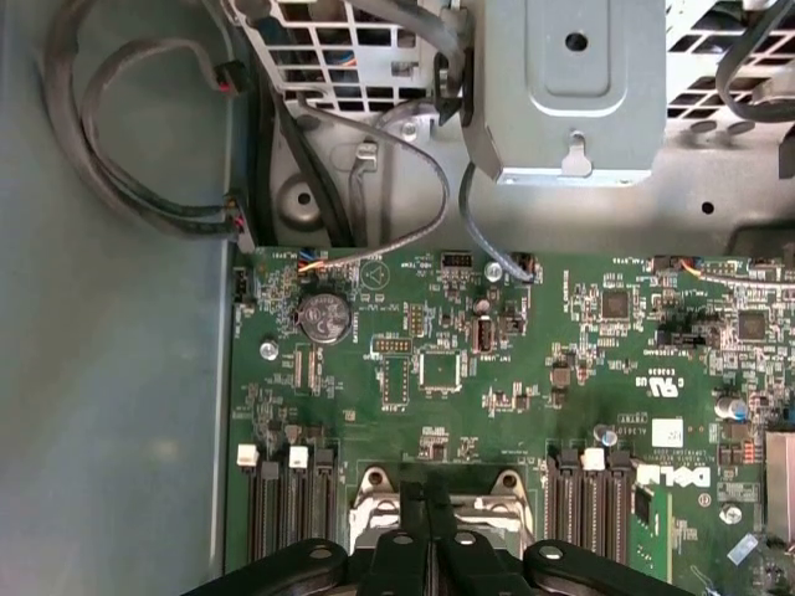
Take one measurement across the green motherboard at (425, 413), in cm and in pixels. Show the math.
True span ≈ 22.7 cm
Edge pixels: (230, 405), (765, 428)
Span in pixels = √((765 − 230)² + (428 − 405)²) = 535 px
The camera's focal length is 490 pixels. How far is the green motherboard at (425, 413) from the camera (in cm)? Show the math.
Distance from the camera = focal length × true span ÷ span in pixels = 490 × 22.7 ÷ 535 = 20.8 cm
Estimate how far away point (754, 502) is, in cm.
20.4
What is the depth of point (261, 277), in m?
0.211
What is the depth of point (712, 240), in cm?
22.3
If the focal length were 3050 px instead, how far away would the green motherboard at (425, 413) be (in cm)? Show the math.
Distance from the camera = focal length × true span ÷ span in pixels = 3050 × 22.7 ÷ 535 = 129.4 cm
